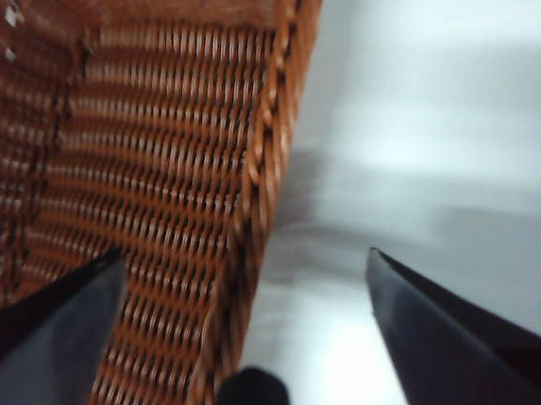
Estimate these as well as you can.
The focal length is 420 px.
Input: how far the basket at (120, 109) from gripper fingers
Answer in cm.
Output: 16.4
